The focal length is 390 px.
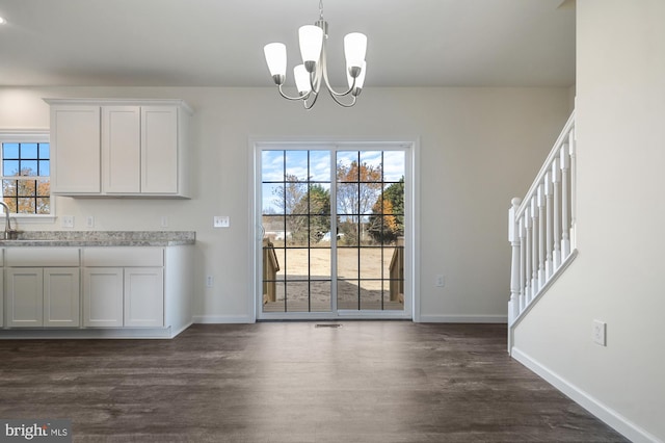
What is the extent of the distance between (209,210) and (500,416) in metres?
3.26

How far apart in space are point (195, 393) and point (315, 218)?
2312 millimetres

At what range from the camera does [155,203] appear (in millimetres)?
4160

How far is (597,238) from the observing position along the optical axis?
2164 millimetres

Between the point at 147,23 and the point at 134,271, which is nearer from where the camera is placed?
the point at 147,23

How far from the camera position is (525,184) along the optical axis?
4211 millimetres

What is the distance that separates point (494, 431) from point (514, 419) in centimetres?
20

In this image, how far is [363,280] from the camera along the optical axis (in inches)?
172

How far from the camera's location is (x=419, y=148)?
4207 millimetres

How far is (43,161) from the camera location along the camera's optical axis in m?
4.19

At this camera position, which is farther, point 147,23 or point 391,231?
point 391,231

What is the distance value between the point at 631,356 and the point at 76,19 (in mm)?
4049

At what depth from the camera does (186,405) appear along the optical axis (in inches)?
88.4

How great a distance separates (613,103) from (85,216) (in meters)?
4.60

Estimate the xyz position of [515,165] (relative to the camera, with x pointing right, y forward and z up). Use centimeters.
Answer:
(197, 422, 60)

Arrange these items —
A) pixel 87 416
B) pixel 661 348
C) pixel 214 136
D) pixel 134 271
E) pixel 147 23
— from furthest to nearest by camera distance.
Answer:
pixel 214 136 → pixel 134 271 → pixel 147 23 → pixel 87 416 → pixel 661 348

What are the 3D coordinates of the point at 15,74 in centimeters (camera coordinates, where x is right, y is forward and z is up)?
(-310, 385, 144)

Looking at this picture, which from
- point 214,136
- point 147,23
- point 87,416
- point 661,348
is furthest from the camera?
point 214,136

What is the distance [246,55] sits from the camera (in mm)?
3443

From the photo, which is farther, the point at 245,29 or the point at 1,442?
the point at 245,29

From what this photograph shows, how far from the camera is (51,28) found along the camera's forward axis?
3.00 metres

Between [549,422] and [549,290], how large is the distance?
88 centimetres

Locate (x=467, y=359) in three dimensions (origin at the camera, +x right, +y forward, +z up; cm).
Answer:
(103, 301, -105)
